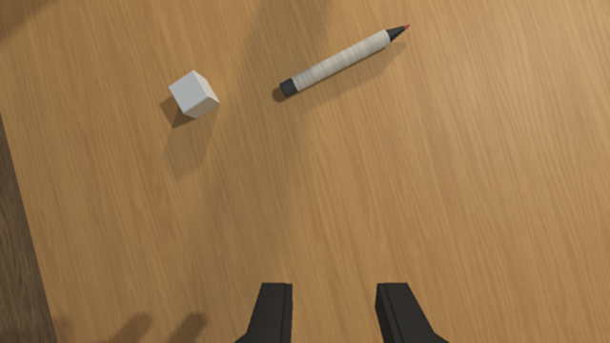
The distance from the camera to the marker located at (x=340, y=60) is 28.2 cm.
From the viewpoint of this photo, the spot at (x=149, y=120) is 31.5 cm away.
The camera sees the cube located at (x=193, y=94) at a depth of 28.1 cm.
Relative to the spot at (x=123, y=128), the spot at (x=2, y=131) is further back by 85.0 cm.
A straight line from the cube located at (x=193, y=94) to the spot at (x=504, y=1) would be 30.0 cm long.
